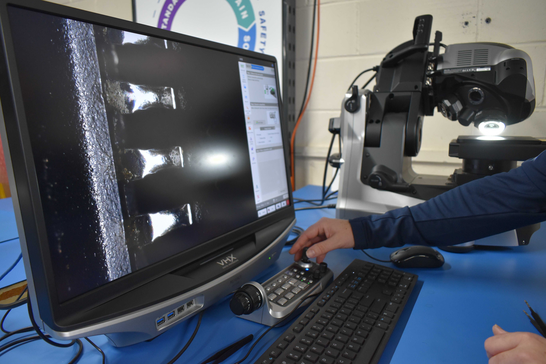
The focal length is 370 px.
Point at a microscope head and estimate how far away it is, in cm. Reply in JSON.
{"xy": [483, 85], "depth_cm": 91.2}
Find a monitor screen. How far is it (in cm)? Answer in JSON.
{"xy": [141, 143], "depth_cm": 56.7}
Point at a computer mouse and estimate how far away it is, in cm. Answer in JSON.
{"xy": [417, 257], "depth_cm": 80.8}
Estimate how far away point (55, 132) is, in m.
0.473
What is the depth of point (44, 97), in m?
0.466
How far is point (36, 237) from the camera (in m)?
0.449
